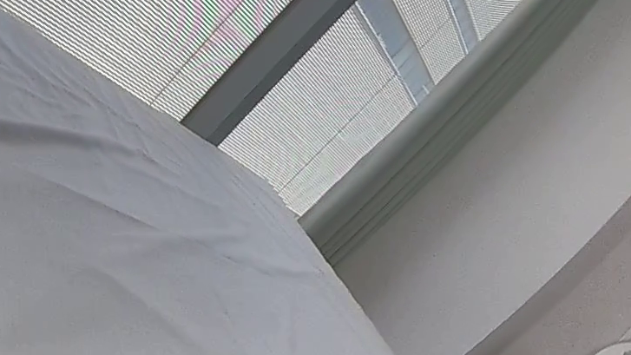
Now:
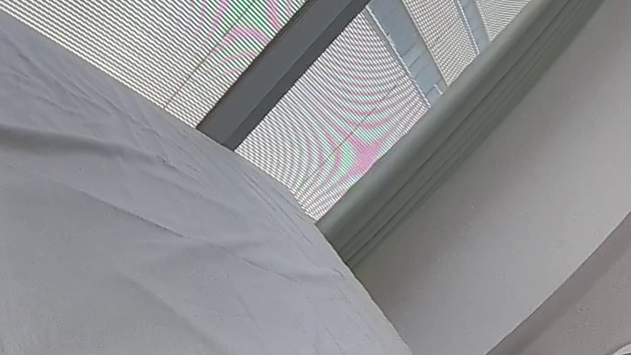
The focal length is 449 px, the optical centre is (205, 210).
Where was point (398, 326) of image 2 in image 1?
[379, 324]
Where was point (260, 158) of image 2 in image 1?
[243, 153]
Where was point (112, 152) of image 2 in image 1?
[90, 144]
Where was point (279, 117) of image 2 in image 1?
[264, 113]
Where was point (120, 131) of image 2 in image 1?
[100, 123]
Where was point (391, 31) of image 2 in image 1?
[381, 31]
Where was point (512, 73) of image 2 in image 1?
[498, 75]
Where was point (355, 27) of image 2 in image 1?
[343, 25]
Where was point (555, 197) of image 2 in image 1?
[538, 199]
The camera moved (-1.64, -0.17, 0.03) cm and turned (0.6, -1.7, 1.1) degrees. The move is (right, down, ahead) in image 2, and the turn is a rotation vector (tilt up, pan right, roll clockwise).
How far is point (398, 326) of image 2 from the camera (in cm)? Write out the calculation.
Match in image 1: (379, 324)
Lens distortion: too large to triangulate
Depth by eye ~ 202.3 cm
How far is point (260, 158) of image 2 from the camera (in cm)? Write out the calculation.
Match in image 1: (243, 153)
Lens distortion: small
Corrected for the turn = (243, 153) rotated by (-0.6, 1.7, -1.1) degrees = (255, 157)
Parallax in x = 255 - 260 = -5 px, too small to triangulate
Depth by eye ~ 168.3 cm
